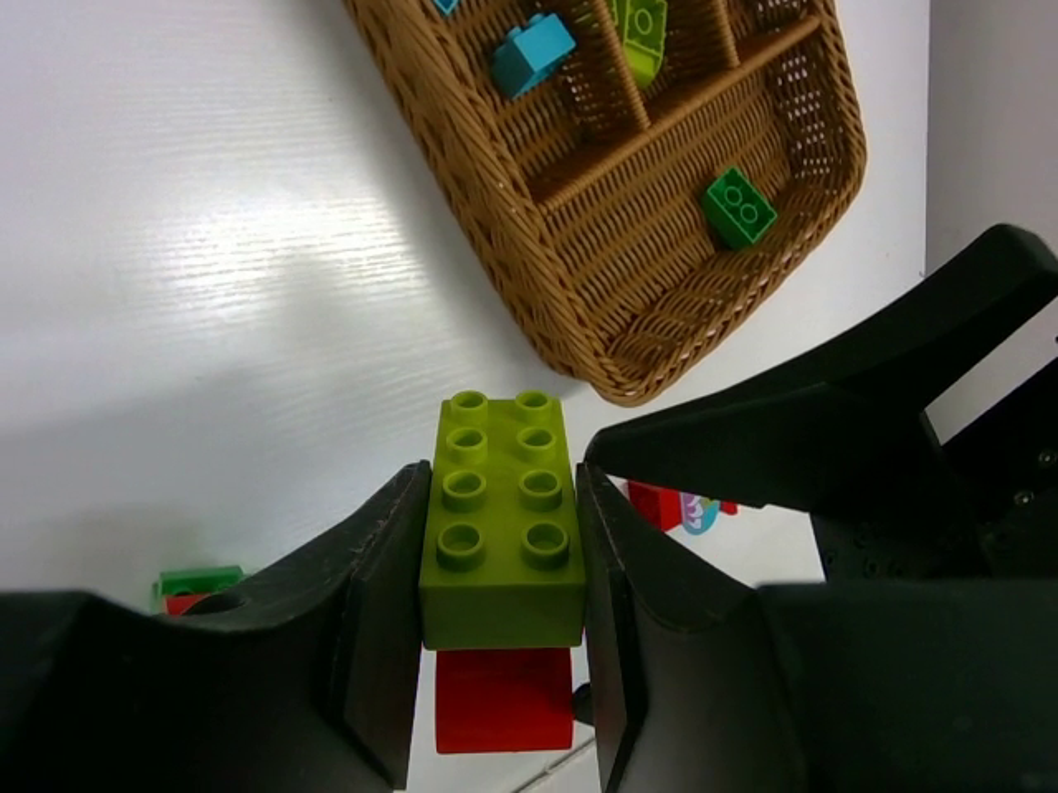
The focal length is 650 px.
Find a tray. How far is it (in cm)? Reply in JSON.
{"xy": [546, 248], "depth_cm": 31.8}
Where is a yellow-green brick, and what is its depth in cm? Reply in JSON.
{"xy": [501, 519], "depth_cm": 13.1}
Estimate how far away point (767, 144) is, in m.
0.477
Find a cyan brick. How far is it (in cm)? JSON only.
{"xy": [531, 55], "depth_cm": 32.1}
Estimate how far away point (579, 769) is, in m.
0.462
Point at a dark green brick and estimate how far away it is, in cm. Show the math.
Location: (739, 210)
Opposite edges: (712, 184), (760, 238)
Size in the image = √((760 − 712)² + (238 − 184)²) = 72 px
Real size ≈ 5.0 cm
Distance = focal length × real size ÷ size in the image = 650 × 5.0 ÷ 72 = 45.1 cm
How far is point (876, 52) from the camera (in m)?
0.559
